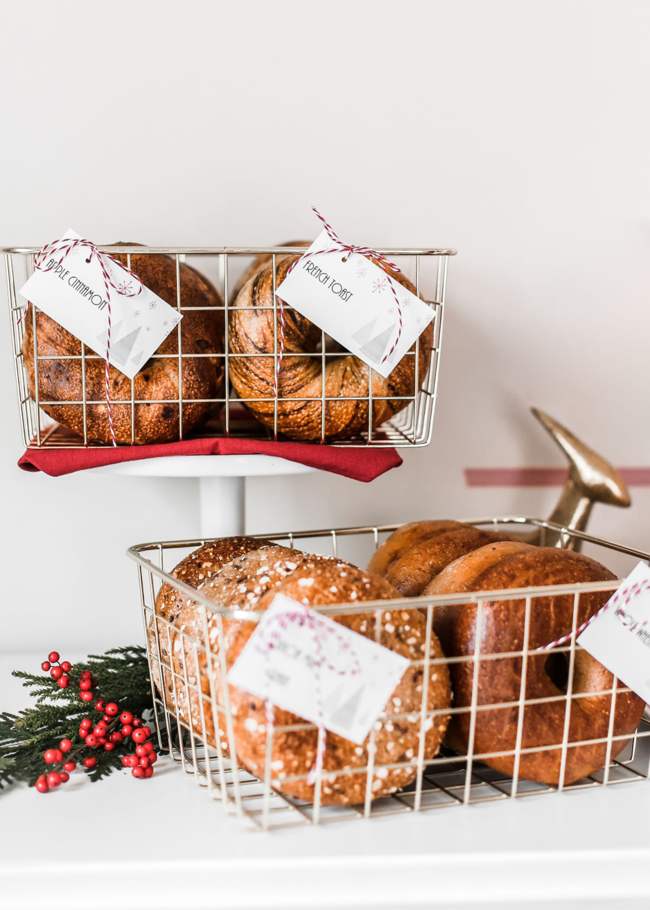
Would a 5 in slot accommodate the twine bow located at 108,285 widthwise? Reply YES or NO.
YES
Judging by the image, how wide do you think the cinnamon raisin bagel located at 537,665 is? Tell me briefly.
My estimate is 4.9 in.
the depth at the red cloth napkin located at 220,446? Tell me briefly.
The camera is 23.4 in from the red cloth napkin located at 220,446.
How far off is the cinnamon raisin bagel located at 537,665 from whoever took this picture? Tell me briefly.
About 22.1 in from the camera.
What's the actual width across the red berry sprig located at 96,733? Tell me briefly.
Close to 2.5 in.
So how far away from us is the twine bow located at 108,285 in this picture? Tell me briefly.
It's about 22.6 in away.
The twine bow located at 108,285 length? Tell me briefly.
Approximately 4.2 in.
